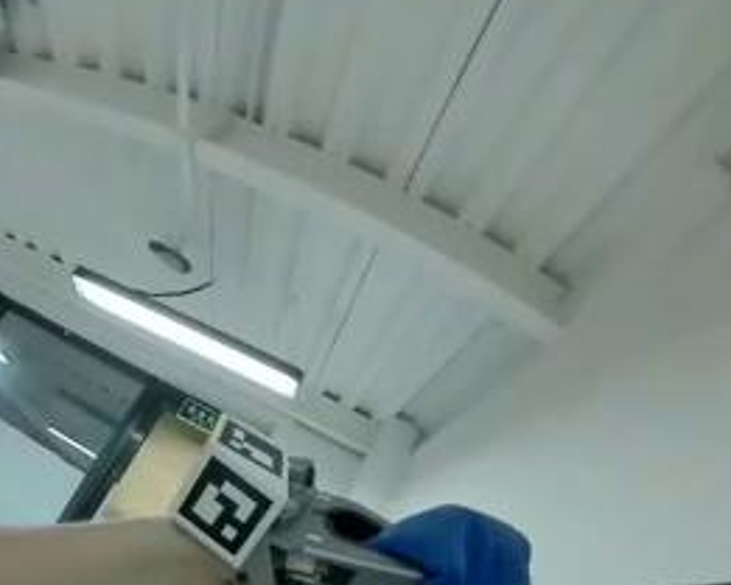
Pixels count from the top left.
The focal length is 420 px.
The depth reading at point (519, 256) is 1.47 metres.
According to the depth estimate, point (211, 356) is 1.83 metres from the camera.
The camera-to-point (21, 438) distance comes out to 2.23 metres.
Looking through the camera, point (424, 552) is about 0.25 metres away.
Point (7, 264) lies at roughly 2.58 metres from the camera.
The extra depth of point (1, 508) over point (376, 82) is 0.63 metres.
